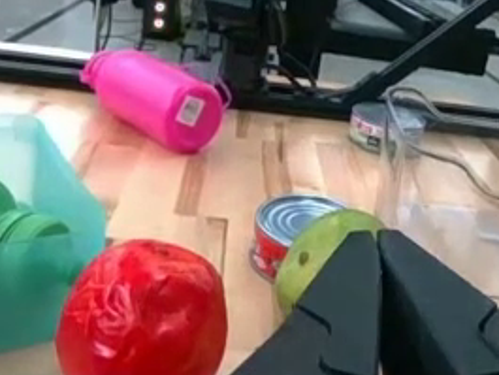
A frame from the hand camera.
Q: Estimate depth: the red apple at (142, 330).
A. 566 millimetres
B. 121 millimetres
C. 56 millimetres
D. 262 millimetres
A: D
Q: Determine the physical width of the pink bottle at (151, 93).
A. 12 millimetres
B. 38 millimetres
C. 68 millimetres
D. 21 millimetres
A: C
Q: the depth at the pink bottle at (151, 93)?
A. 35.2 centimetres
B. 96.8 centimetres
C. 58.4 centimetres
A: C
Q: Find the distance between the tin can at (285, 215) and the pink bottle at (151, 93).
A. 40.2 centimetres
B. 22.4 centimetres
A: B
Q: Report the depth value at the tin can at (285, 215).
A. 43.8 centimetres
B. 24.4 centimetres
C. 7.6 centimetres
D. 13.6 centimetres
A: A
